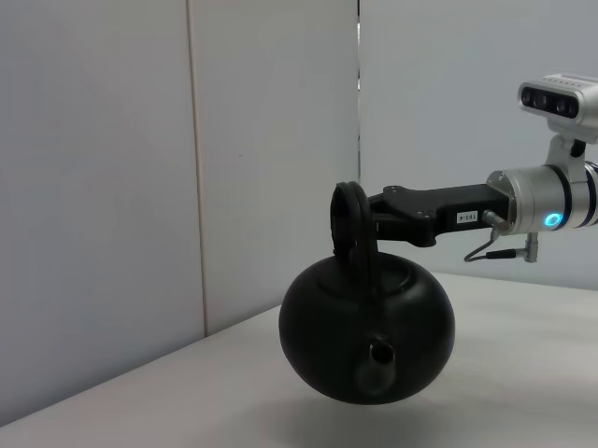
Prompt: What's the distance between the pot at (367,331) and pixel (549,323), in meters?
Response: 0.414

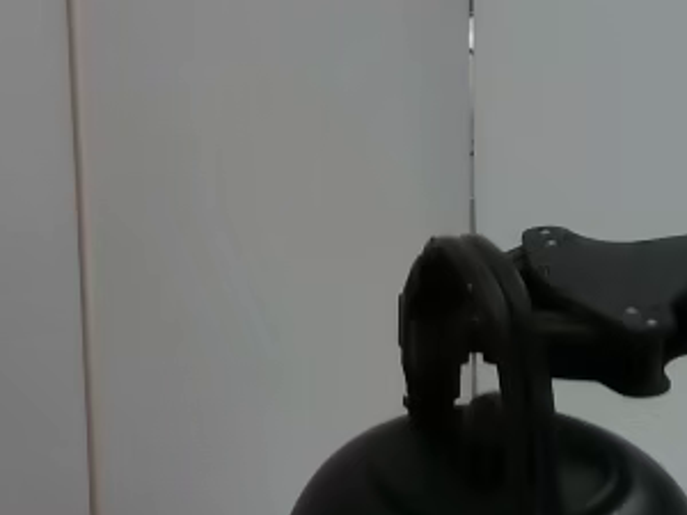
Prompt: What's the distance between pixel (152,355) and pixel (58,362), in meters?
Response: 0.068

